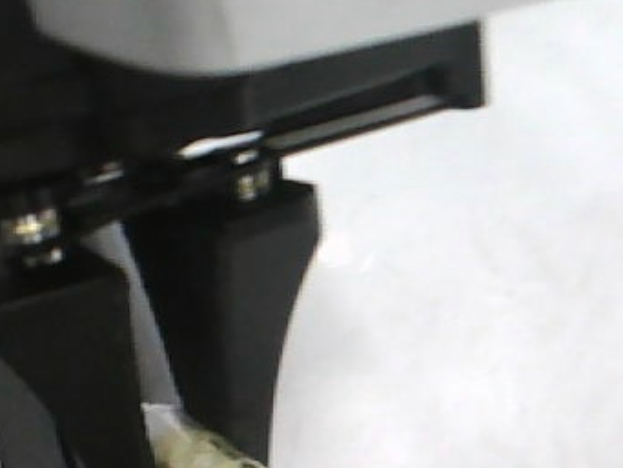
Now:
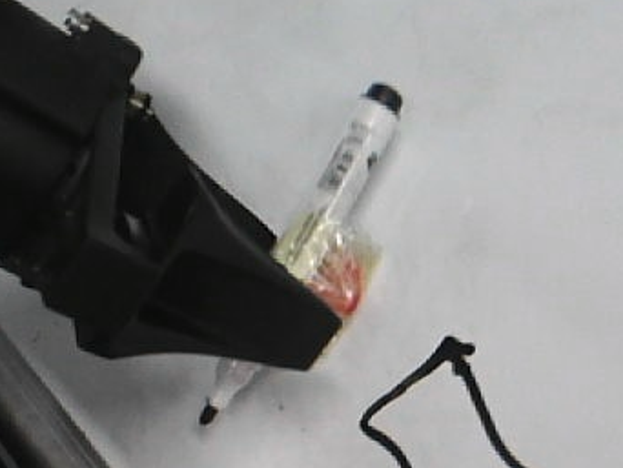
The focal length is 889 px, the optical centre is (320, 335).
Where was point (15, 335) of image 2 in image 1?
hidden
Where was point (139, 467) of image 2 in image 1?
out of view
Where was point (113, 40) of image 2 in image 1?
moved
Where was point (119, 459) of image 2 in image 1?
out of view
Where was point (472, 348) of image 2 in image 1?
out of view
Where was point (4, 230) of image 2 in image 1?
moved
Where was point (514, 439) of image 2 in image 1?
out of view
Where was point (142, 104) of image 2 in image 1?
moved
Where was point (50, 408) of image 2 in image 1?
hidden
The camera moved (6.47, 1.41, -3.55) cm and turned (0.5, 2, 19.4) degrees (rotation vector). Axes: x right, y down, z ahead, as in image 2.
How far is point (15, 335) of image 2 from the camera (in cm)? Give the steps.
In image 1: hidden, so can't triangulate
Depth by eye ≈ 37.8 cm
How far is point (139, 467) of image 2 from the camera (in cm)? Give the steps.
In image 1: out of view, so can't triangulate
Depth by eye ≈ 33.8 cm
